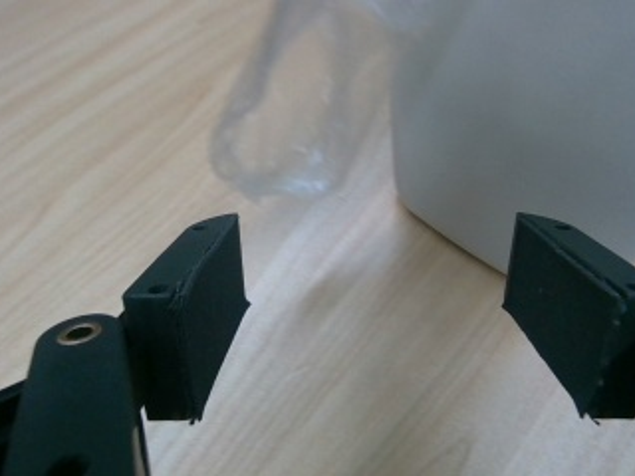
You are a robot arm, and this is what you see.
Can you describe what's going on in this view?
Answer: Two dark gripper fingers are held open above a light surface with a wood-grain pattern. Beyond them are a clear, shiny plastic-looking item and part of a plain grey-white object with a rounded corner. Nothing is held between the fingers.
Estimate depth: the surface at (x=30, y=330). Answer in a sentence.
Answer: The surface at (x=30, y=330) lies at roughly 19.9 cm from the camera.
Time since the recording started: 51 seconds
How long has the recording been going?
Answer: 51 seconds
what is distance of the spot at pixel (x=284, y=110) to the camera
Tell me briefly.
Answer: The spot at pixel (x=284, y=110) sits 25.3 cm from the camera.
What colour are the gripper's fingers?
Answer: They are a very dark, nearly black colour.
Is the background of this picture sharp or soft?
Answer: Soft and slightly blurry
